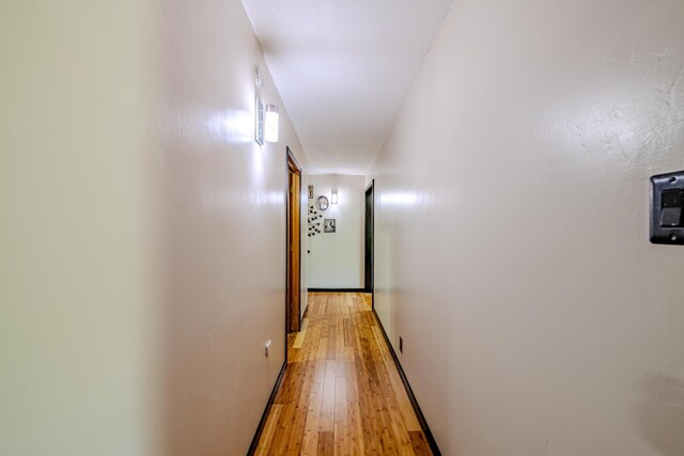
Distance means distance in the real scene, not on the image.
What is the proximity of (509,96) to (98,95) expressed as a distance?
1156 millimetres

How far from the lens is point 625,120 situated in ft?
2.03

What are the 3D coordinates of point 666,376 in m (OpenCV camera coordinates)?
(0.57, 0.26, 0.54)

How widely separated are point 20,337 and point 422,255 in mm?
1959

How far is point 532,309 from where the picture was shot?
35.9 inches

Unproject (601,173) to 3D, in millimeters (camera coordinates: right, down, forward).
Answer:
(558, -117, 670)

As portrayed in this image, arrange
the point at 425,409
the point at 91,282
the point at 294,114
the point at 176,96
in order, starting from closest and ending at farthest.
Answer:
1. the point at 91,282
2. the point at 176,96
3. the point at 425,409
4. the point at 294,114

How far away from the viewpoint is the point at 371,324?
14.5 ft

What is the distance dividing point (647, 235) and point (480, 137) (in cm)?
79

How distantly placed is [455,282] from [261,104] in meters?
1.59

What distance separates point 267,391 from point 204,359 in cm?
124

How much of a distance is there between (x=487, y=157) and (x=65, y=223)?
1269mm

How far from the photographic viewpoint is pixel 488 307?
118cm

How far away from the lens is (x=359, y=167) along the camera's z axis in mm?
5922

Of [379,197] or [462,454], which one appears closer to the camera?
[462,454]

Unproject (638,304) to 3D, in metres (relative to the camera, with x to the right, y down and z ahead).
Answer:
(0.56, 0.15, 0.59)

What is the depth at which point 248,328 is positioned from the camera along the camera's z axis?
5.78 ft

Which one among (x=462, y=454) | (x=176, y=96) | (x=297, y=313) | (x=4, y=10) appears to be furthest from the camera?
(x=297, y=313)

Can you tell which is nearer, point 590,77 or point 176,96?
point 590,77

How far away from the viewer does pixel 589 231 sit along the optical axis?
70 centimetres

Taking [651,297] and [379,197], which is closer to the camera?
[651,297]

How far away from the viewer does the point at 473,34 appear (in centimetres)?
133

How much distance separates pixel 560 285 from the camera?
79 cm
